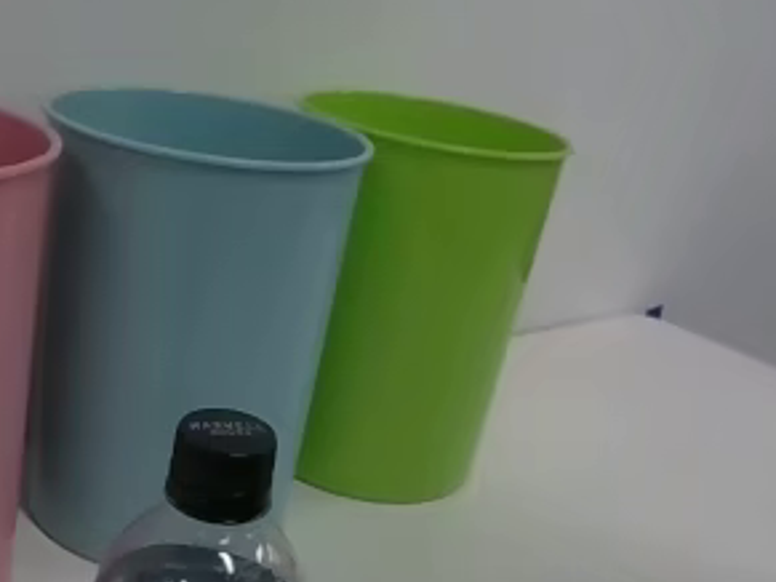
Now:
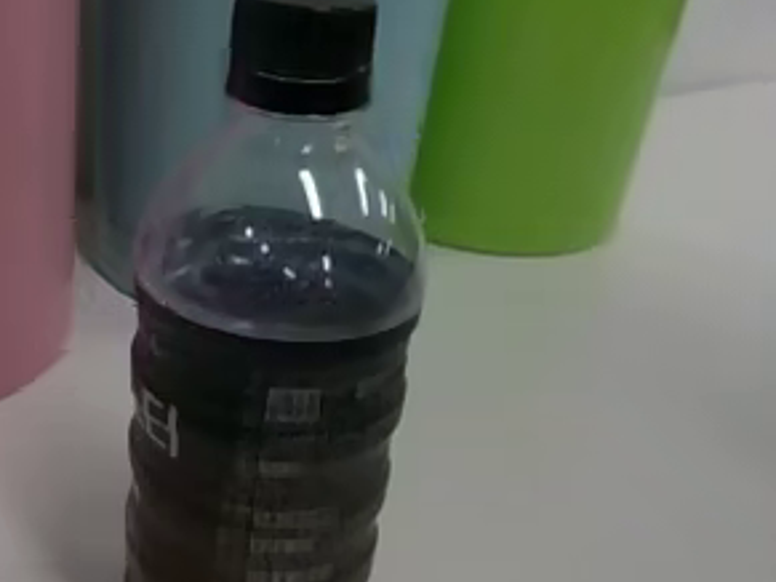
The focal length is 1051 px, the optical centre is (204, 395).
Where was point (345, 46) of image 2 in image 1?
[253, 476]
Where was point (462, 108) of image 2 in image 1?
[343, 382]
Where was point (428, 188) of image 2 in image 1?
[314, 443]
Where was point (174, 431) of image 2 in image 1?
out of view
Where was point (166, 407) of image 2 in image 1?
out of view
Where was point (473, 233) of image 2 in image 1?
[352, 482]
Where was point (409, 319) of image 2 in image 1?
out of view
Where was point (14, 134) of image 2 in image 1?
out of view
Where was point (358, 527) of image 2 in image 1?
out of view
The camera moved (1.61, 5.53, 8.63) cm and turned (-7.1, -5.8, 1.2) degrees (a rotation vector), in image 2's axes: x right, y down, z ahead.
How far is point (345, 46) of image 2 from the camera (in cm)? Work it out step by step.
Same point in image 1: (253, 476)
Lens distortion: small
With the camera's turn undone = (253, 476) rotated by (7.1, 5.8, -1.2) degrees = (361, 343)
Shift in y = 343 − 46 = 297 px
Pixels from centre = 343 − 395 = -52 px
Depth = (focal length × move down − pixels from centre × move ahead) ÷ shift = (1051 × 5.53 − (-52) × 8.63) ÷ 297 = (5812.03 − (-448.76)) ÷ 297 = 6260.79 ÷ 297 = 21.1 cm
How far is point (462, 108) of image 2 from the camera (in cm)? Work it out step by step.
Same point in image 1: (343, 382)
Lens distortion: small
With the camera's turn undone = (343, 382) rotated by (7.1, 5.8, -1.2) degrees = (453, 245)
Shift in y = 245 − 108 = 137 px
Pixels from centre = 245 − 395 = -150 px
Depth = (focal length × move down − pixels from centre × move ahead) ÷ shift = (1051 × 5.53 − (-150) × 8.63) ÷ 137 = (5812.03 − (-1294.5)) ÷ 137 = 7106.53 ÷ 137 = 51.9 cm
